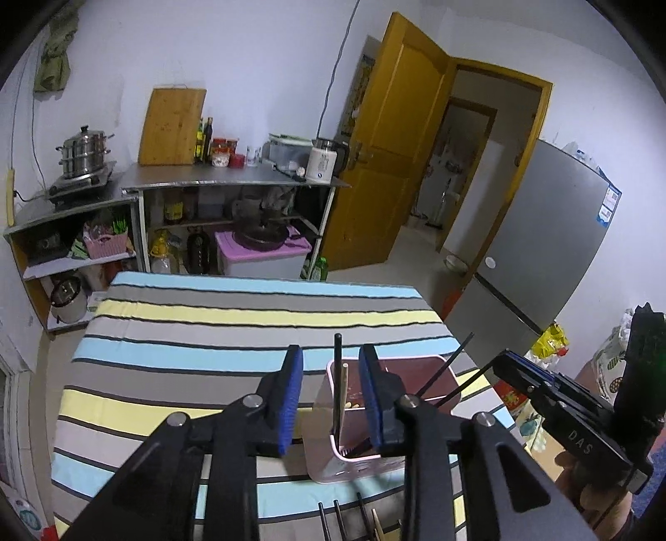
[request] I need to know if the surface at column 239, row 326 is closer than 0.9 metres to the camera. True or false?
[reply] True.
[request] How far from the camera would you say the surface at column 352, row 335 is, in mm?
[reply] About 467 millimetres.
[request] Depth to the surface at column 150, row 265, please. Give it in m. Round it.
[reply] About 1.12 metres.
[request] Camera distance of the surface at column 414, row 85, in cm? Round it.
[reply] About 124 centimetres.
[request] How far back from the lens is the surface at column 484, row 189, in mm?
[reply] About 2360 millimetres.
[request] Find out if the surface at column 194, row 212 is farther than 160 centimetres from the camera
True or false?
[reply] False.
